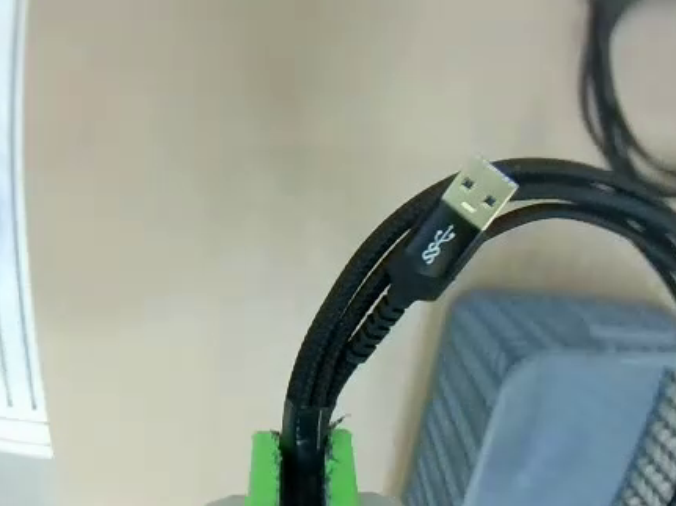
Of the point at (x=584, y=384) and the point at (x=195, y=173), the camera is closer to the point at (x=195, y=173).
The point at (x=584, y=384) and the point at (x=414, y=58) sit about 10 inches from each other.
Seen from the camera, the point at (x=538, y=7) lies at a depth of 13 inches.
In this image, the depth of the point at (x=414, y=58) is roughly 13 inches.
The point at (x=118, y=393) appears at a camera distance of 15 inches.
